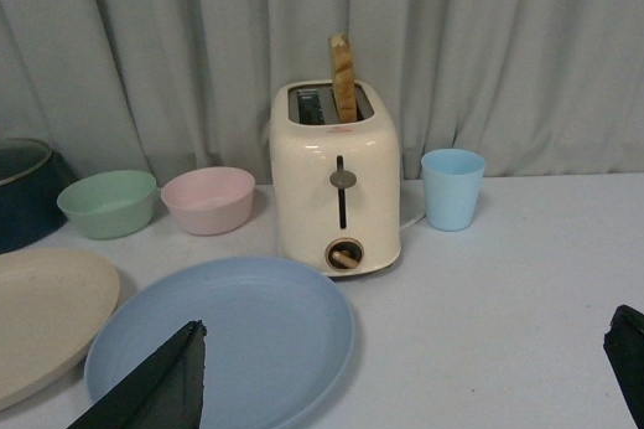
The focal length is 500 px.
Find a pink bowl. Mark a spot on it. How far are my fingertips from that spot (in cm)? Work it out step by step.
Where the fingertips would meet: pixel (384, 324), depth ≈ 10.0 cm
Pink bowl: pixel (219, 191), depth ≈ 68.4 cm
Forward = object depth − fingertip depth = 68.4 − 10.0 = 58.4 cm
Right of the fingertips ≈ -18.3 cm
Down from the fingertips ≈ -5.2 cm
Distance = √(forward² + right² + down²) = √(58.4² + (-18.3)² + (-5.2)²) = 61.4 cm
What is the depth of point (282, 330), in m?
0.47
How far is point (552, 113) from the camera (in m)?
0.68
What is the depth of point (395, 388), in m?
0.41
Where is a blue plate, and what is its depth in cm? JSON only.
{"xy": [278, 319], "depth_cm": 47.9}
